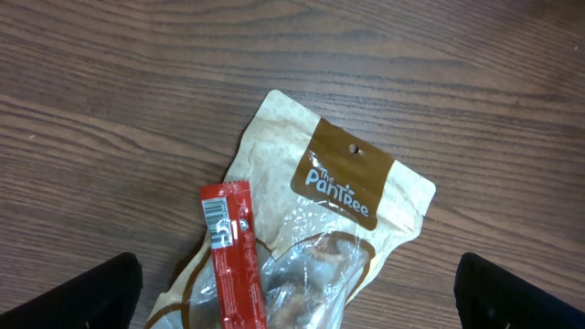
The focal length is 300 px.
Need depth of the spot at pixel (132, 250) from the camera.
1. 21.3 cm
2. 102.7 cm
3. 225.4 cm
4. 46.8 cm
1
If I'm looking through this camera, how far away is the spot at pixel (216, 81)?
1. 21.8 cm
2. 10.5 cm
1
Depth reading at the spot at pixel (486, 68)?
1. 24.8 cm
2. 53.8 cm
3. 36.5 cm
1
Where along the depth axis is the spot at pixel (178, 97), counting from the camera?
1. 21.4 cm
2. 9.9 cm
1
